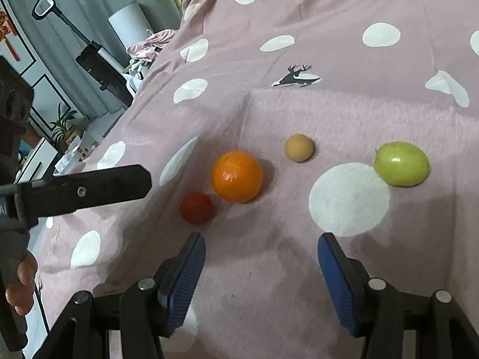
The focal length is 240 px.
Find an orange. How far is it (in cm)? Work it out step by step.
Location: (238, 173)
Endpoints: (211, 176), (263, 176)
Size in the image = 263 - 211 = 52 px
True size ~ 4.5 cm
Depth = focal length * true size / size in the image = 240 * 4.5 / 52 = 20.8 cm
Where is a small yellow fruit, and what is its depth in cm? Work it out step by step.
Location: (298, 147)
Endpoints: (286, 141), (312, 154)
Size in the image = sqrt((312 - 286)**2 + (154 - 141)**2) = 29 px
True size ~ 2.7 cm
Depth = focal length * true size / size in the image = 240 * 2.7 / 29 = 22.3 cm
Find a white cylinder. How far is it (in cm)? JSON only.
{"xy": [130, 24], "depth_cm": 79.6}
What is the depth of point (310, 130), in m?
0.235
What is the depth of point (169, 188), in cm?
22.0
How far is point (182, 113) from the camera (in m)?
0.344
